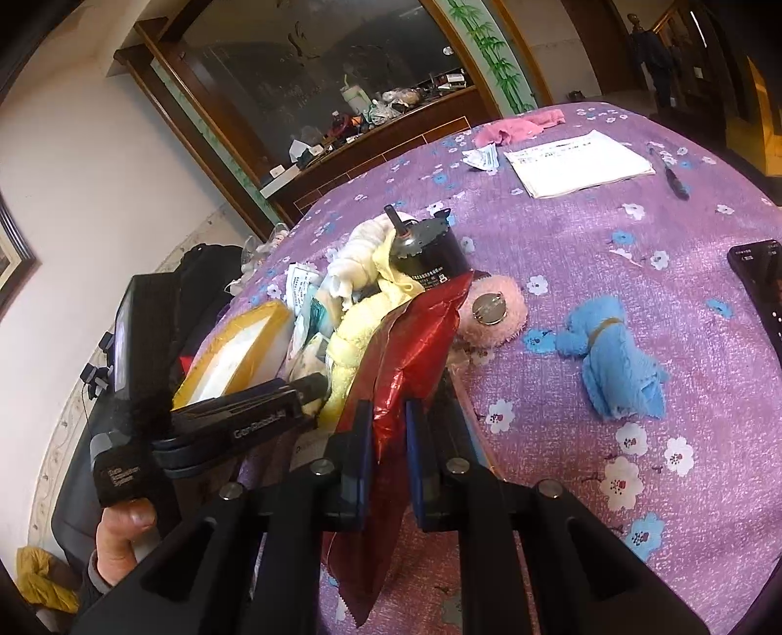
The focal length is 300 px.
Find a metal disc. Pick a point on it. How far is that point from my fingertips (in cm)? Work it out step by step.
Where the fingertips would meet: pixel (392, 411), depth ≈ 12.9 cm
Metal disc: pixel (494, 313), depth ≈ 18.7 cm
Forward = object depth - fingertip depth = 18.7 - 12.9 = 5.8 cm
Right of the fingertips ≈ 6.7 cm
Down from the fingertips ≈ -4.6 cm
Straight-line distance = sqrt(forward^2 + right^2 + down^2) = sqrt(5.8^2 + 6.7^2 + (-4.6)^2) = 10.0 cm
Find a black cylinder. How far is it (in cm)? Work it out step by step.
Position in the image: (430, 254)
Edge pixels: (389, 254), (452, 232)
Size in pixels = sqrt((452 - 389)^2 + (254 - 232)^2) = 67 px
Actual size ≈ 5.5 cm
Depth = focal length * actual size / size in pixels = 300 * 5.5 / 67 = 24.6 cm
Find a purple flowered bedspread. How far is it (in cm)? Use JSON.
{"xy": [611, 274], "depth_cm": 17.1}
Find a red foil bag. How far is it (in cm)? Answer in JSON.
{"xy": [416, 337], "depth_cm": 13.0}
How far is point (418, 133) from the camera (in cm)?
108.7
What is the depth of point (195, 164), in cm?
148.6
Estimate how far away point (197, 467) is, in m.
0.100
